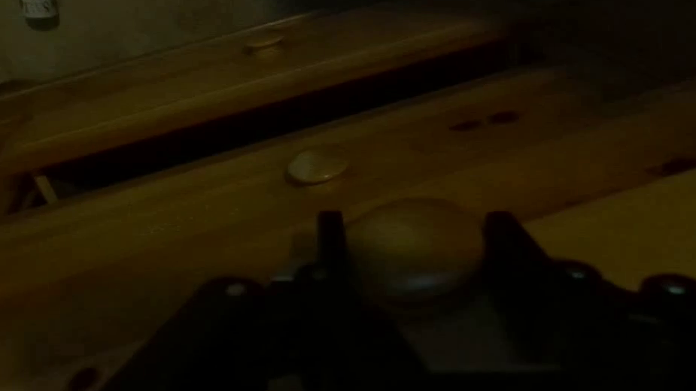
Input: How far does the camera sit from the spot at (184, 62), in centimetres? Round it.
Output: 60 centimetres
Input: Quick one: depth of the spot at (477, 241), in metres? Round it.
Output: 0.16 metres
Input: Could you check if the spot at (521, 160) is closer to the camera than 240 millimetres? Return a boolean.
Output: false
